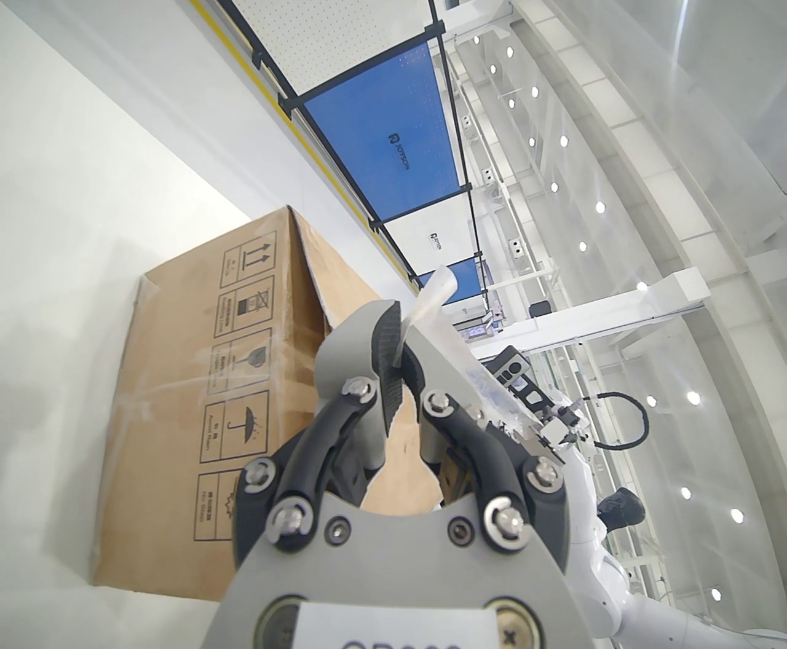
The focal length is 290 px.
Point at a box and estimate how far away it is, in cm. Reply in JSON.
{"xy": [230, 323], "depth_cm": 19.0}
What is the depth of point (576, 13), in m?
7.585
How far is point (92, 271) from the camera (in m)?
0.216
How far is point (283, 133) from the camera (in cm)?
184.4
